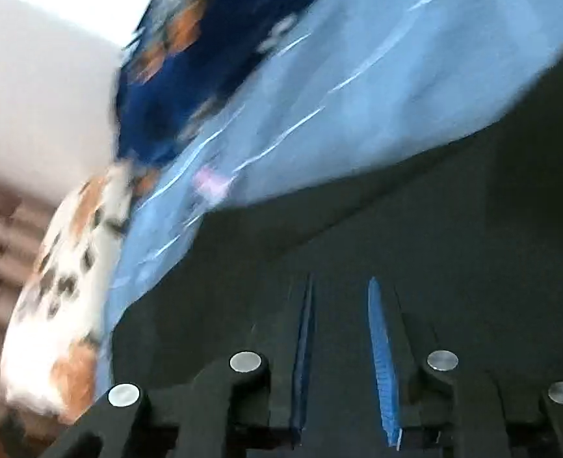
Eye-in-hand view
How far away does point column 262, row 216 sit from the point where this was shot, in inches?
10.2 inches.

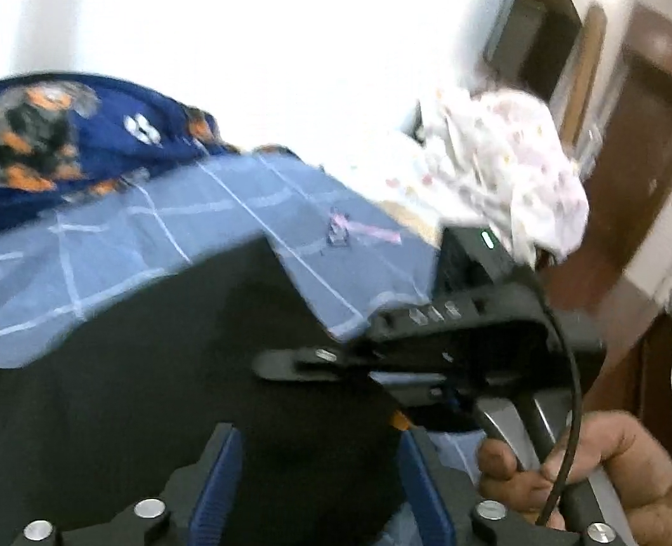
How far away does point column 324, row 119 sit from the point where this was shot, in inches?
34.6 inches.

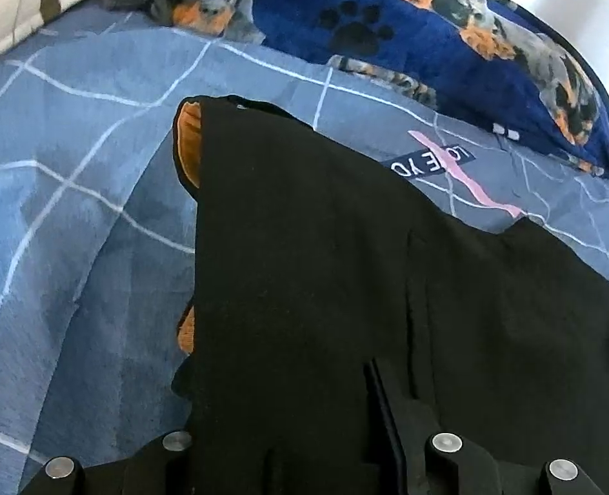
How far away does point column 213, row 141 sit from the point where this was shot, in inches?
5.4 inches.

